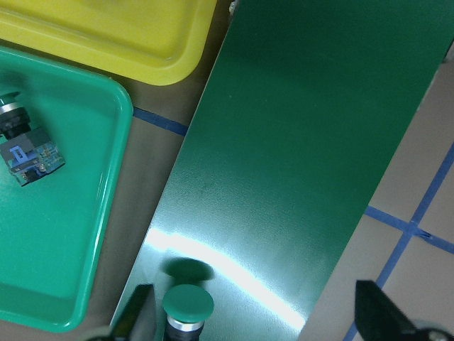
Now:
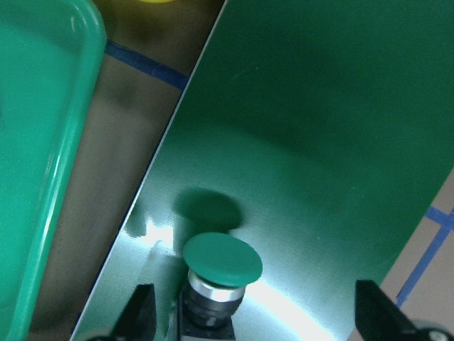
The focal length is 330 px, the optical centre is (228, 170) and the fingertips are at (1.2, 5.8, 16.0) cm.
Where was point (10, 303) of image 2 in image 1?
[74, 293]
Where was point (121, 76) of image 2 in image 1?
[145, 130]
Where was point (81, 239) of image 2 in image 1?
[120, 247]
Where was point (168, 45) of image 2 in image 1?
[176, 107]
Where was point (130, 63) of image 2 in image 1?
[151, 122]
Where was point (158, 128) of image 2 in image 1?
[171, 165]
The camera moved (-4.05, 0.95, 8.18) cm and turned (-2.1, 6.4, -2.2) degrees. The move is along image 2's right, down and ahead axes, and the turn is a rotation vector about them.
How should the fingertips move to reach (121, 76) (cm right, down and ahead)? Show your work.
Match in image 1: (145, 130)
Lens distortion: small
Without the rotation = (145, 130) rotated by (2.1, -6.4, 2.2) degrees = (106, 112)
Disparity in y = 112 − 76 = 36 px
Pixels from centre = 112 − 170 = -58 px
Depth = (focal length × move down − pixels from centre × move ahead) / disparity = (330 × 0.95 − (-58) × 8.18) / 36 = (313.5 − (-474.44)) / 36 = 787.94 / 36 = 21.9 cm
Right of the camera = (x − centre x) × depth / focal length = (121 − 228) × 21.9 / 330 = -7.1 cm
Down from the camera = (y − centre y) × depth / focal length = (76 − 170) × 21.9 / 330 = -6.2 cm
From the fingertips = (right, down, depth) − fingertips = (-7.1, -6.2, 21.9) − (1.2, 5.8, 16.0) = (-8.3, -12.0, 5.9) cm
Between the fingers? no
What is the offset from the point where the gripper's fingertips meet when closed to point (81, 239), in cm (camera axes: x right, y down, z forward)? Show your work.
Match in image 1: (120, 247)
Lens distortion: small
Without the rotation = (120, 247) rotated by (2.1, -6.4, 2.2) degrees = (76, 232)
Disparity in y = 232 − 239 = -7 px, too small to triangulate
Estimated depth ≈ 24.0 cm
Right of the camera = (x − centre x) × depth / focal length = (81 − 228) × 24.0 / 330 = -10.7 cm
Down from the camera = (y − centre y) × depth / focal length = (239 − 170) × 24.0 / 330 = 5.0 cm
From the fingertips = (right, down, depth) − fingertips = (-10.7, 5.0, 24.0) − (1.2, 5.8, 16.0) = (-11.9, -0.8, 8.0) cm
Between the fingers? no
